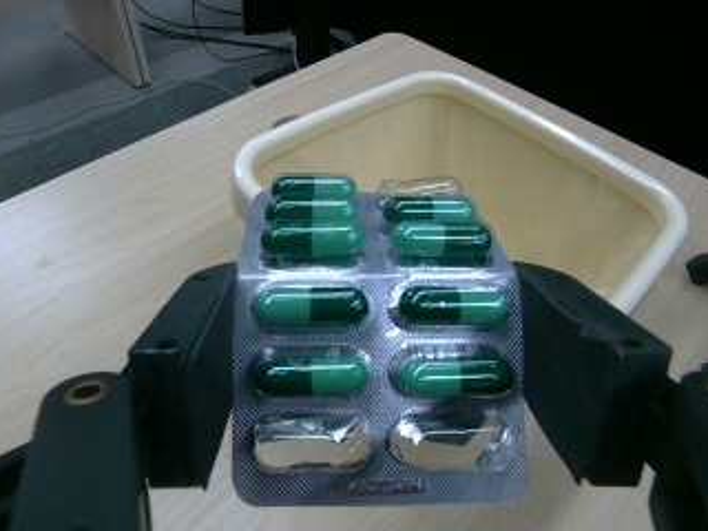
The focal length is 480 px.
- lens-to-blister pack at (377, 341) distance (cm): 8.9
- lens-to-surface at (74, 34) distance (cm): 183.0
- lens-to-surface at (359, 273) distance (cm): 9.1
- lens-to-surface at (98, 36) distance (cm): 167.7
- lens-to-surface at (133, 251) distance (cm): 36.1
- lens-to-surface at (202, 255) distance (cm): 36.4
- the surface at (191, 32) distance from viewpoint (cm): 193.3
